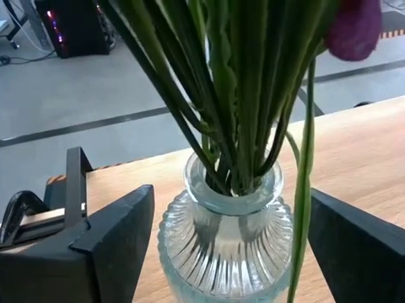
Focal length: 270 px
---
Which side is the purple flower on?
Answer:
right
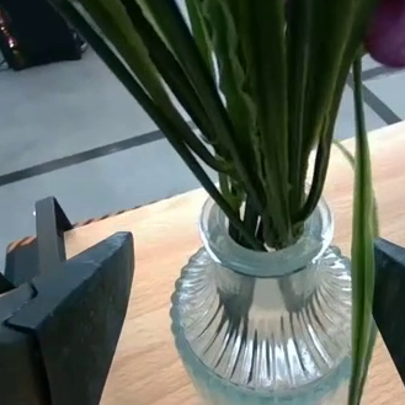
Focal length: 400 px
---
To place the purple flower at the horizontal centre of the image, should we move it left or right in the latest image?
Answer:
left
